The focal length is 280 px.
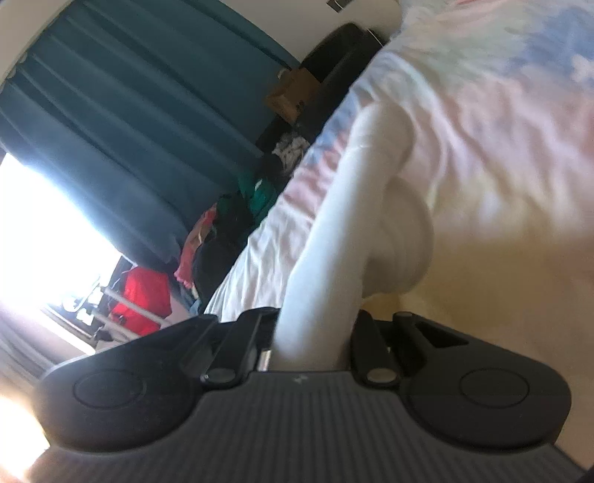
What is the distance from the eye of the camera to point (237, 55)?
1499 mm

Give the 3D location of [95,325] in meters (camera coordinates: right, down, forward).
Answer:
(-1.370, 0.615, 1.379)

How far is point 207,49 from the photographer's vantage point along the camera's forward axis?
1.41m

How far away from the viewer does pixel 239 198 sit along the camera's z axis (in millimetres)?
1201

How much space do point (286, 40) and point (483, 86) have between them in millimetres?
1729

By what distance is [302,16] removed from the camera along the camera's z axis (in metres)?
1.28

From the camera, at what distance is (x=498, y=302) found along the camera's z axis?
0.17m

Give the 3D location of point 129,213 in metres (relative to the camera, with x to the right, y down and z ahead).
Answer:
(-0.952, -0.105, 1.310)

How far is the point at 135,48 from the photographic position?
1.19m

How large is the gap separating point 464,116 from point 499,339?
10.67 inches

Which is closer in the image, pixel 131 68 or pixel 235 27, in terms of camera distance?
pixel 131 68

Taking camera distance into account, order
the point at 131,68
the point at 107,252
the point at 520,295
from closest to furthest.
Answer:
the point at 520,295, the point at 131,68, the point at 107,252

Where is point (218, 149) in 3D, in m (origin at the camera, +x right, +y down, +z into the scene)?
(-0.487, -0.483, 1.505)

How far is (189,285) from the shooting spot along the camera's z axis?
1.27 m

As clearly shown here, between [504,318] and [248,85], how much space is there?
5.866ft

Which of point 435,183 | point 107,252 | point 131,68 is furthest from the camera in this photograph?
point 107,252

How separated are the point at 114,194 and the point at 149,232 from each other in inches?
12.05

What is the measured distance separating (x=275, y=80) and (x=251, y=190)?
3.118 ft

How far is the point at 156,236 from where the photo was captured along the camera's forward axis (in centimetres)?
138.1

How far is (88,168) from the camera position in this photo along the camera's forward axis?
3.873 feet

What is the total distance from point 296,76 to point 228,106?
0.45 meters

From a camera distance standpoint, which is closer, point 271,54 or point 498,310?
point 498,310
